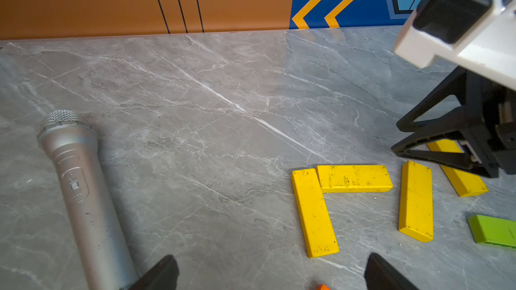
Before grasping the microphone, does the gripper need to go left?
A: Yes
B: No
A
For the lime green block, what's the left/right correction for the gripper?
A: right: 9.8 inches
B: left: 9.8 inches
A
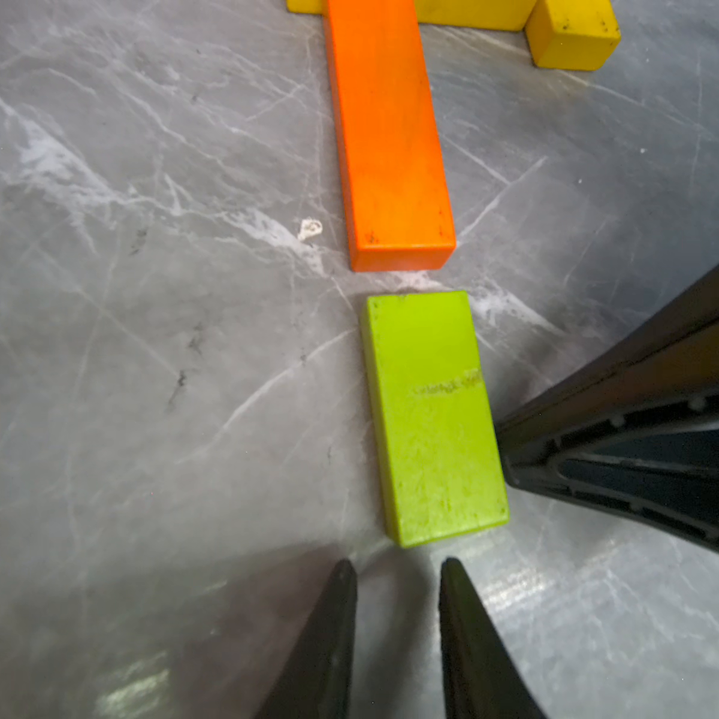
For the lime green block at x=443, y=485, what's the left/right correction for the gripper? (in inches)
Right: 0.4 inches.
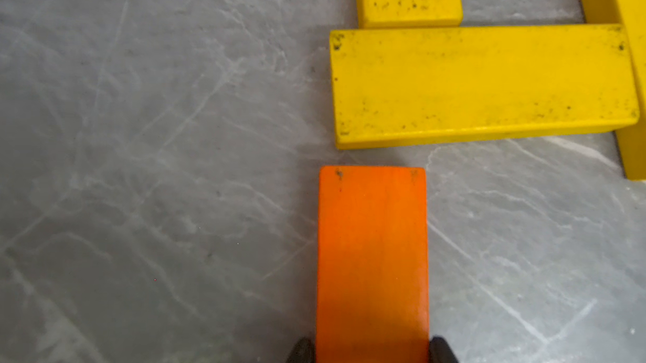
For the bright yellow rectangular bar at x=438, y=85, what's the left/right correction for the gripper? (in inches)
Right: 0.7 inches.
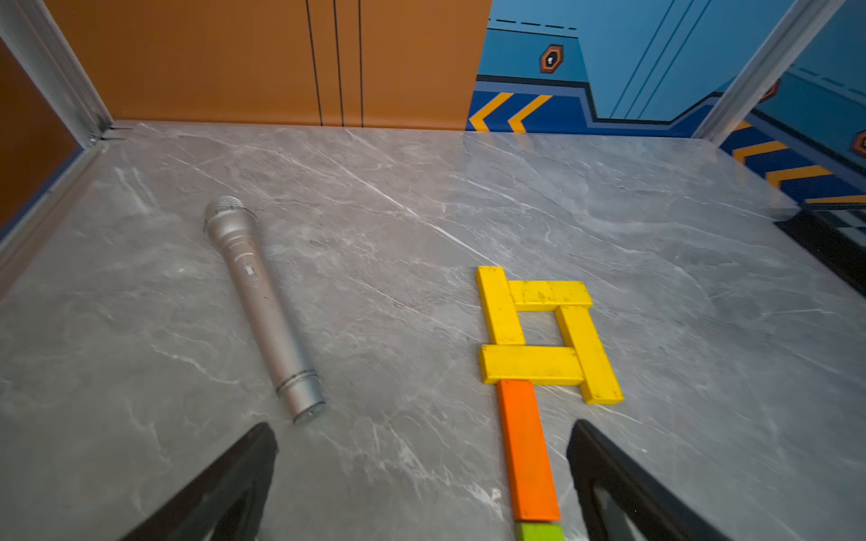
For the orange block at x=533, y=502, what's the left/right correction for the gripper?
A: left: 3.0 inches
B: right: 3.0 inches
B
